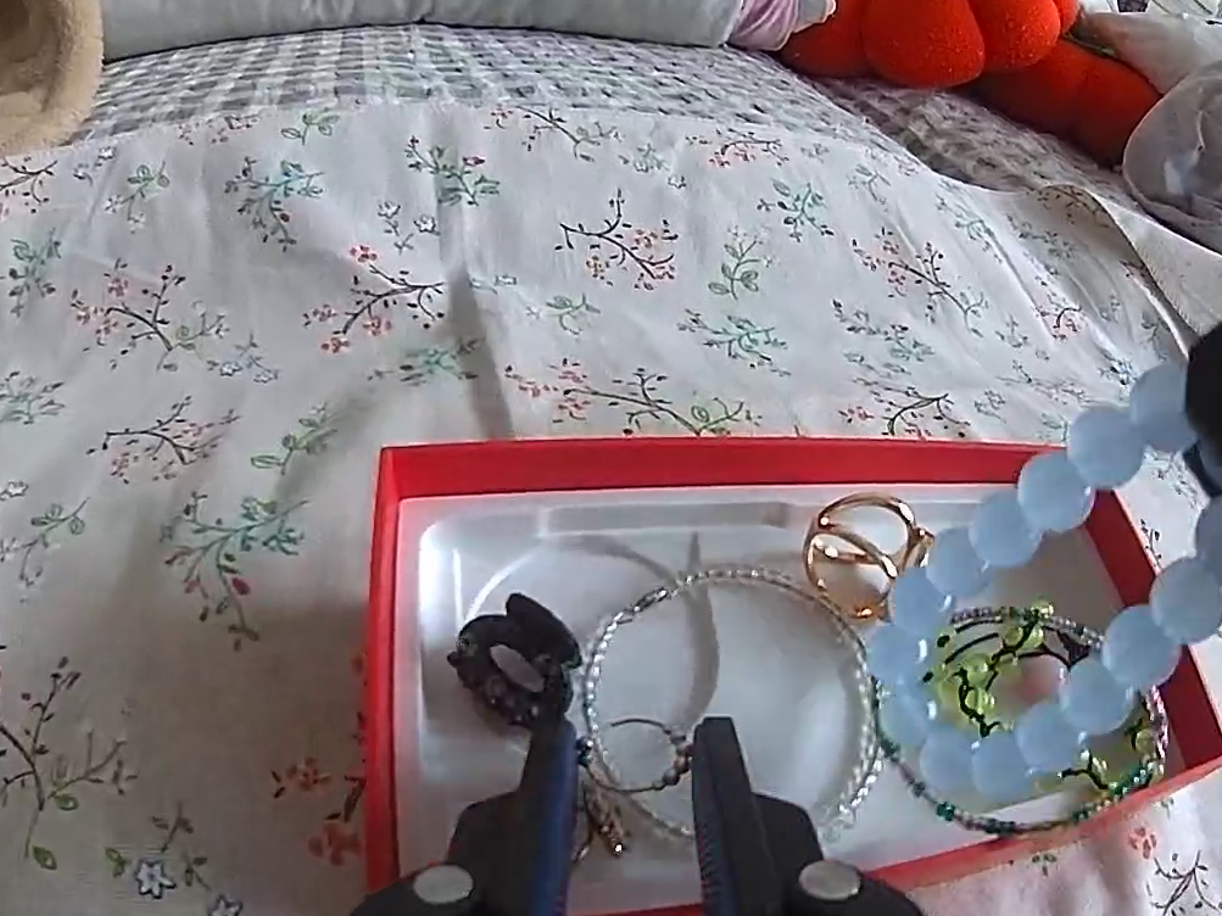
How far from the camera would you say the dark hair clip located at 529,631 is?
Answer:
It's 13.3 centimetres away.
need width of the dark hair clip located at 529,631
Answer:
roughly 2.3 centimetres
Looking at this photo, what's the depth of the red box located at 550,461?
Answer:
Depth: 15.2 centimetres.
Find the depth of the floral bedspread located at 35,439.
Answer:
Roughly 20.7 centimetres from the viewpoint.
